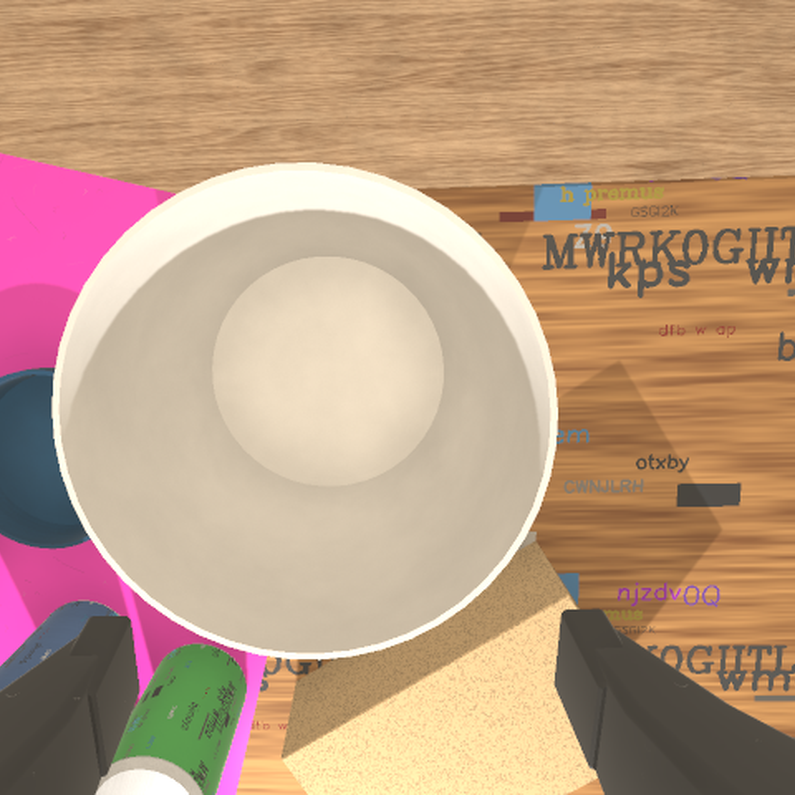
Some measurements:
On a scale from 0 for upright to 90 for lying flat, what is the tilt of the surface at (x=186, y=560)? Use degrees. about 3 degrees
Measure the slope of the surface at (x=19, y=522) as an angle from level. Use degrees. about 84 degrees
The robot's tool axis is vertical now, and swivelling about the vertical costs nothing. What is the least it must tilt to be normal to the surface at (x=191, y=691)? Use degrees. about 90 degrees
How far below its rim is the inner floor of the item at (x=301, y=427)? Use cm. about 16 cm
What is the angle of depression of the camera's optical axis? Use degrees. about 80 degrees
